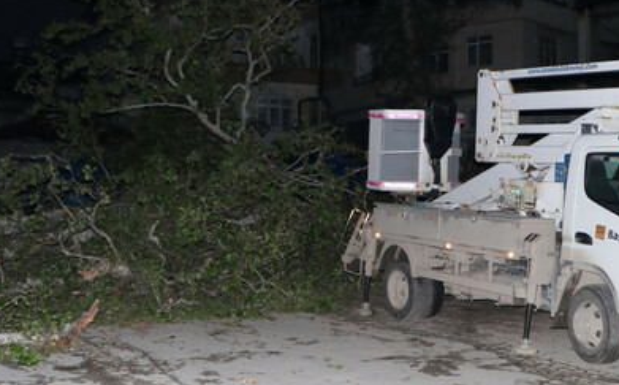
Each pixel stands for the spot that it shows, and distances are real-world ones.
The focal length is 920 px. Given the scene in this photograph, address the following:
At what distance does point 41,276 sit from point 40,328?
2.48 m

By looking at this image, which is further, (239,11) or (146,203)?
(239,11)

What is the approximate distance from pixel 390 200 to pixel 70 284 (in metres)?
6.82

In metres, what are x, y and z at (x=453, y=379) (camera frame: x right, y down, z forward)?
(1.36, 1.76, 8.81)

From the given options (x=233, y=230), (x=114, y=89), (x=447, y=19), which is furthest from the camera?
(x=447, y=19)

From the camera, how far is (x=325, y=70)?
36.2 meters

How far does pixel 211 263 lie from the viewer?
12.7m

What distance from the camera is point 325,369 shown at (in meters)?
9.21

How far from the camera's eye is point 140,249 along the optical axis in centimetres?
1258

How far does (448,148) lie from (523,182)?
1.85 meters

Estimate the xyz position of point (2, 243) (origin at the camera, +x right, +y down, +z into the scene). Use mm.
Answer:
(-4280, 705, 12772)

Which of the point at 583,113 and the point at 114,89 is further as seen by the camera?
the point at 114,89

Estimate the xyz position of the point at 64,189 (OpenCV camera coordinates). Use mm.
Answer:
(-3399, -44, 12693)

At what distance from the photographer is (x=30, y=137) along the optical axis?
29872mm

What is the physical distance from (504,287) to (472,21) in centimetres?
2224

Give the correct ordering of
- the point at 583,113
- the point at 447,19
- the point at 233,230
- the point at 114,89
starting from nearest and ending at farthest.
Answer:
the point at 583,113 → the point at 233,230 → the point at 114,89 → the point at 447,19

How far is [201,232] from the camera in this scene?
12606mm

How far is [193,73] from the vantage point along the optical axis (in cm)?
1601

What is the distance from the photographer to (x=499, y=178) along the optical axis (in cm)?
1146

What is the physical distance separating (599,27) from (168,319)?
24413 millimetres

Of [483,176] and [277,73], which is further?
[277,73]

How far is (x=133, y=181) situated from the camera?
45.0 feet

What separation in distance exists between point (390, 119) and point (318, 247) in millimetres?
2644
